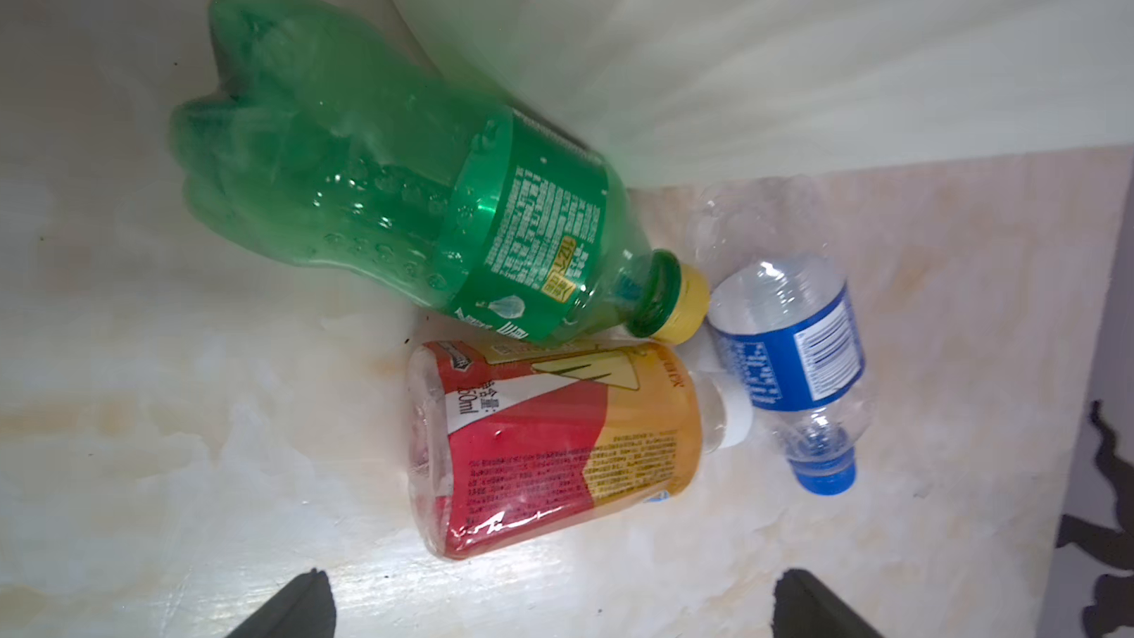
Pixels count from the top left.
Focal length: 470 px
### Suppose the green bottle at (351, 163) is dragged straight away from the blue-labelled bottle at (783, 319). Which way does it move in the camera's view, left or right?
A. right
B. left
B.

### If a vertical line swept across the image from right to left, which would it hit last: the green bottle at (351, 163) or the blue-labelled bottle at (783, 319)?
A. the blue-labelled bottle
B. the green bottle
B.

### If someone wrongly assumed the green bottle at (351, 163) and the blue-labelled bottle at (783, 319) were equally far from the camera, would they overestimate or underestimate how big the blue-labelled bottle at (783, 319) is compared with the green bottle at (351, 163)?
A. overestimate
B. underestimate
B.

